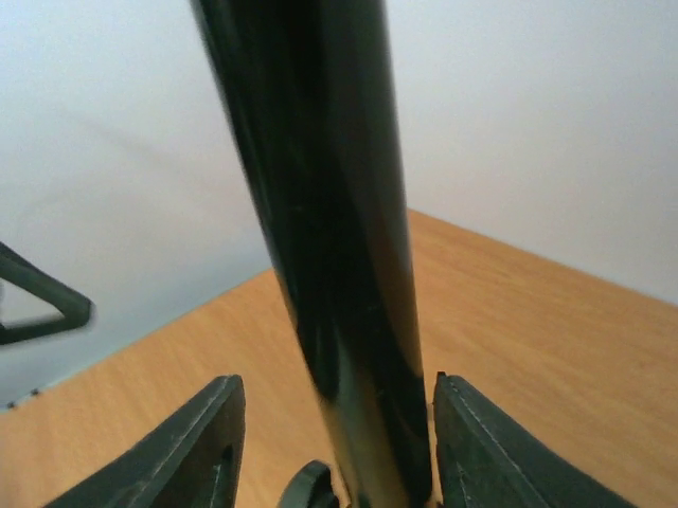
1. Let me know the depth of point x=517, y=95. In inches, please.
Estimated at 20.2 in.
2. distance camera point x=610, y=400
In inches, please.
Maybe 15.6 in.
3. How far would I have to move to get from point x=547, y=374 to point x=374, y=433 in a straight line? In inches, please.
It's about 16.8 in.
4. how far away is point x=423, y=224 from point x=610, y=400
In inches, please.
Roughly 15.9 in.
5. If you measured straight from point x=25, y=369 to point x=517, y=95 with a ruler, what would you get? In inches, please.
Roughly 30.5 in in a straight line.
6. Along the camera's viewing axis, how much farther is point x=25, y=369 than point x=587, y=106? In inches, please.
That's about 5.8 in.
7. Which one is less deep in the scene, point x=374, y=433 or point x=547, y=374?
point x=374, y=433
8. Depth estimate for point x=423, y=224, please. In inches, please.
Maybe 28.9 in.
